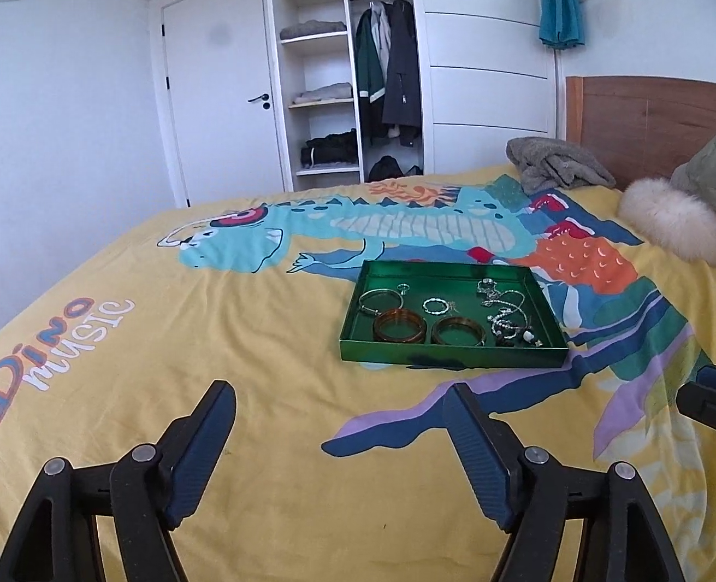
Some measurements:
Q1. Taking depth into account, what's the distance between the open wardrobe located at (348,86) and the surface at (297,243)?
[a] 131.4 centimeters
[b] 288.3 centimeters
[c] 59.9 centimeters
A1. a

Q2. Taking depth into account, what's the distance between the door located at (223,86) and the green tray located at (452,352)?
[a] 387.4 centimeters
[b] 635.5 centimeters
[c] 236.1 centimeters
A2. c

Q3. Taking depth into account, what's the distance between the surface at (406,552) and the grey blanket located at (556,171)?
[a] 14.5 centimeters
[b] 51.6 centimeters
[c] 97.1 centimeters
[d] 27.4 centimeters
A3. c

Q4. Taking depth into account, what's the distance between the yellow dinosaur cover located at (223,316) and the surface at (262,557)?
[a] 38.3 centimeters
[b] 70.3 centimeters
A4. a

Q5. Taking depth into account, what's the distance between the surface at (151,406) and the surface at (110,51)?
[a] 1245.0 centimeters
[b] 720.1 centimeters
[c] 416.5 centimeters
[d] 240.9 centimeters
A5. d

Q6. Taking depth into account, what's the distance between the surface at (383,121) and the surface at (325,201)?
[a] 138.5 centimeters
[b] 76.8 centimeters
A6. b

